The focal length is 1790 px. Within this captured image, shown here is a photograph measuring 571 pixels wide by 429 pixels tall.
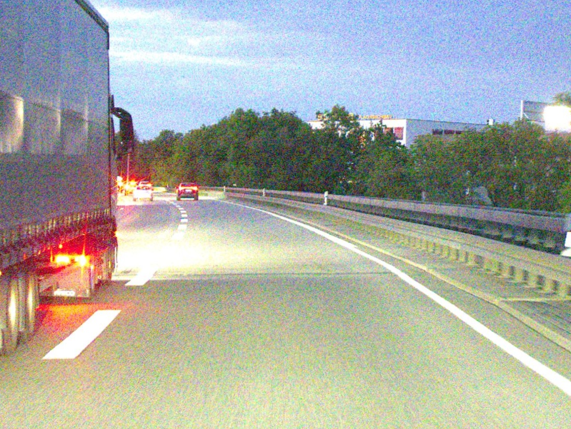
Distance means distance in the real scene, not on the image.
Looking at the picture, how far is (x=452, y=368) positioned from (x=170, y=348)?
9.92ft

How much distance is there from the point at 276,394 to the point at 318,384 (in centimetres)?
90

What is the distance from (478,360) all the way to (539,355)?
2.55ft

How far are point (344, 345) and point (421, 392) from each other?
414 centimetres

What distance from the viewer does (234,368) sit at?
610 inches

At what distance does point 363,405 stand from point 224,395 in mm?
1161

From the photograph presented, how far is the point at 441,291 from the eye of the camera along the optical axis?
1039 inches

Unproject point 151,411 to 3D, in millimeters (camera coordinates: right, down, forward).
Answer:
(-947, 1379, 12630)

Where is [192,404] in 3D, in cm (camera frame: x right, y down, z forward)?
(-67, 137, 1297)

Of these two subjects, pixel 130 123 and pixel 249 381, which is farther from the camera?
pixel 130 123

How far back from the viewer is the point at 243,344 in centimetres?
1784

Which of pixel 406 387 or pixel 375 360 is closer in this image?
pixel 406 387

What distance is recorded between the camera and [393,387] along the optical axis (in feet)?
46.0

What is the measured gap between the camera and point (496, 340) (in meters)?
18.2

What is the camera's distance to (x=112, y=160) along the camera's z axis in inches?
985

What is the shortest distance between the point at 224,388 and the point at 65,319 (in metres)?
7.56

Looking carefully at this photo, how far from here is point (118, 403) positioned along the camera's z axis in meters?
12.9

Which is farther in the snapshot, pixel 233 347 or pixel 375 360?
pixel 233 347

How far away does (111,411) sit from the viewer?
12580 mm

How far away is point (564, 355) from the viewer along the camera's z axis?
1687 centimetres

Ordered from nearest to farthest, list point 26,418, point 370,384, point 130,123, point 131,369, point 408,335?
point 26,418 < point 370,384 < point 131,369 < point 408,335 < point 130,123

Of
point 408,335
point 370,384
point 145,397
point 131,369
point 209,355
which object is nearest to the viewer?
point 145,397

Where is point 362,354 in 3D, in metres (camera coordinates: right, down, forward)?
(0.72, 1.31, 16.82)
